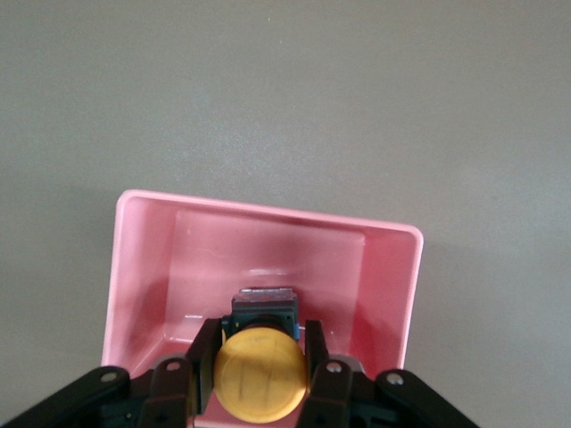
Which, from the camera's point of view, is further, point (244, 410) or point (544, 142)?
point (544, 142)

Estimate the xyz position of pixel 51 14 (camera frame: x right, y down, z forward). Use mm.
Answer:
(-151, -128, 219)

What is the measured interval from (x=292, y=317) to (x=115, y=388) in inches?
3.70

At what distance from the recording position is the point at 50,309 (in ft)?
0.752

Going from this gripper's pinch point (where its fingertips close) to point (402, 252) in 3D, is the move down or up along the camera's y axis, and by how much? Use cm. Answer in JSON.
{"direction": "up", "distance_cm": 3.9}

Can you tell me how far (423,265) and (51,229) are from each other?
0.253 meters

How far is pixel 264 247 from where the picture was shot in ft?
0.767

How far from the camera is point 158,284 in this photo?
0.213 metres

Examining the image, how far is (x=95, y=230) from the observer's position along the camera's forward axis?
0.228 meters

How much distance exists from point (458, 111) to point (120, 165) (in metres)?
0.230

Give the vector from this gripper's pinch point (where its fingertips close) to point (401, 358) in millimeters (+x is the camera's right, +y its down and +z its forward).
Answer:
(70, 15, 14)

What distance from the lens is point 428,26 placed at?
231mm

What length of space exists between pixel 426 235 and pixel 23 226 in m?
0.271

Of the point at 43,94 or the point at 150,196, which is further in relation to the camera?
the point at 43,94

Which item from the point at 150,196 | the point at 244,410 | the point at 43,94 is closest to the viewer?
the point at 244,410

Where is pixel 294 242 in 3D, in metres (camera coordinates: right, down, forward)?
(0.005, 0.019, 0.235)

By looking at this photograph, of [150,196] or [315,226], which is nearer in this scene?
[150,196]

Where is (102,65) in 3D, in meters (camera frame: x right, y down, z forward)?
(-0.120, -0.097, 0.222)

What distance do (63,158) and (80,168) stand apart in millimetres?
12

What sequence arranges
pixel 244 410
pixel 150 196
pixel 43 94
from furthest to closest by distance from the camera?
1. pixel 43 94
2. pixel 150 196
3. pixel 244 410

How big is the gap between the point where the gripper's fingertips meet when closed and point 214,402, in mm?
51

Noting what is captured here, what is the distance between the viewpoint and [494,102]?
0.236 m

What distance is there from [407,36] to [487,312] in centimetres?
20.1

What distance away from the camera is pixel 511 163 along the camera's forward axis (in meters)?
0.239

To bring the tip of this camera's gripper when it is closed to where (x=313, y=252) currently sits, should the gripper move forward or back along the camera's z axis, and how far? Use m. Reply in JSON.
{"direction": "forward", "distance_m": 0.072}

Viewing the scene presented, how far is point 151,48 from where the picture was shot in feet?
0.731

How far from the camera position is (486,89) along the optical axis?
23.5 centimetres
